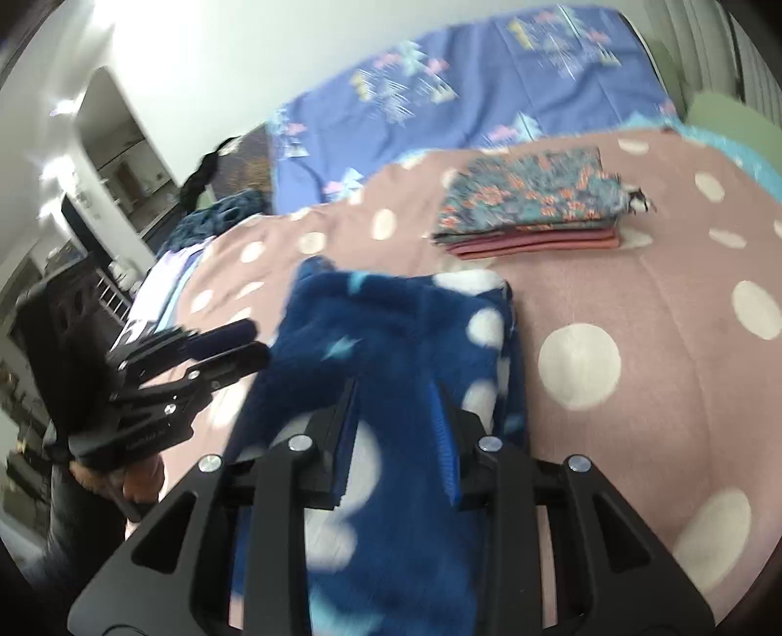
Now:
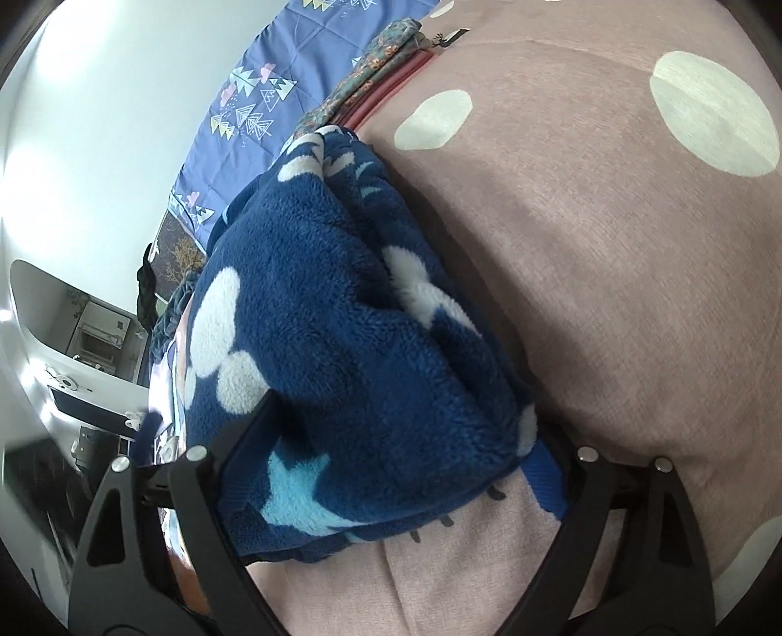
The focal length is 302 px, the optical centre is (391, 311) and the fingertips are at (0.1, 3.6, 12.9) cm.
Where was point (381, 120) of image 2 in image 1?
[537, 290]
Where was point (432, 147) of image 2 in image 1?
[563, 404]
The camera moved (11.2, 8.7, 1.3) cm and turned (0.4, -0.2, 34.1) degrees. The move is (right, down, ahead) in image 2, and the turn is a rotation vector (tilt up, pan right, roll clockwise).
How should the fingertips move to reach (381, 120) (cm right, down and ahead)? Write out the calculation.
Match in image 1: (537, 290)
Lens distortion: too large to triangulate
Depth by eye ≈ 24.6 cm
Right of the camera ≈ -0.9 cm
Down from the camera ≈ -18.2 cm
Offset = (right, down, depth) − fingertips = (-0.9, -18.2, 24.6) − (0.1, 3.6, 12.9) = (-1.0, -21.8, 11.7) cm
Between the fingers? no
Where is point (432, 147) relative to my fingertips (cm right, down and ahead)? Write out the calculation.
Match in image 1: (563, 404)
Lens distortion: too large to triangulate
Depth by eye ≈ 16.6 cm
Right of the camera ≈ 2.5 cm
Down from the camera ≈ -10.2 cm
Offset = (right, down, depth) − fingertips = (2.5, -10.2, 16.6) − (0.1, 3.6, 12.9) = (2.4, -13.8, 3.7) cm
Between the fingers? no
